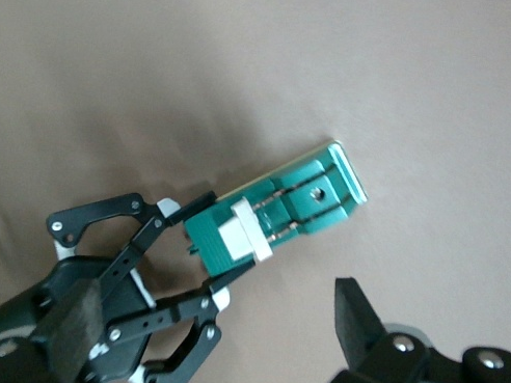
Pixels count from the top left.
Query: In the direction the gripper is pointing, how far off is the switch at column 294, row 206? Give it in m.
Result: 0.087 m along the approach axis.
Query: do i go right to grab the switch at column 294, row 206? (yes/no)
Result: Yes
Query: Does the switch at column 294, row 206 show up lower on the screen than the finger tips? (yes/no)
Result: No.
